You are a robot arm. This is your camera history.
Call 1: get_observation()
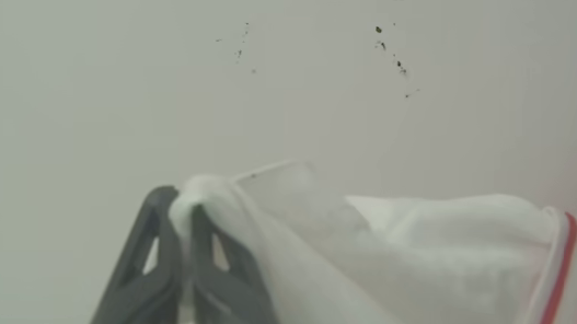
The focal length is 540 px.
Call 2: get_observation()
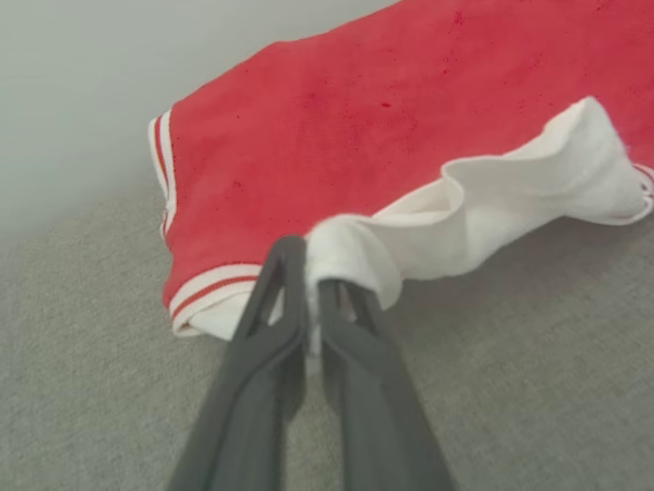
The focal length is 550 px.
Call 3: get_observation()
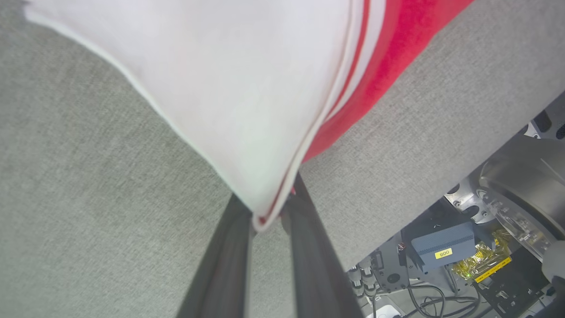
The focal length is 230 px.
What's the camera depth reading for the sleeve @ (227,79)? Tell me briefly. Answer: That's 11.0 cm.
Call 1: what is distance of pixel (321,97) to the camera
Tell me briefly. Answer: It's roughly 32.7 cm from the lens.
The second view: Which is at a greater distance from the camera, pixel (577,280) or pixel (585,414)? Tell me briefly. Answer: Pixel (577,280) is more distant.
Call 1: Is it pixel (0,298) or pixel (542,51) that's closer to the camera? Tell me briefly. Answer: It looks like pixel (0,298) is nearer.
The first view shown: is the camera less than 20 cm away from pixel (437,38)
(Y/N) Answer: N
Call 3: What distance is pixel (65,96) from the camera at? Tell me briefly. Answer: 11.5 cm from the camera.
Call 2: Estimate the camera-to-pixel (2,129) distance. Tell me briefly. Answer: 43.4 cm.
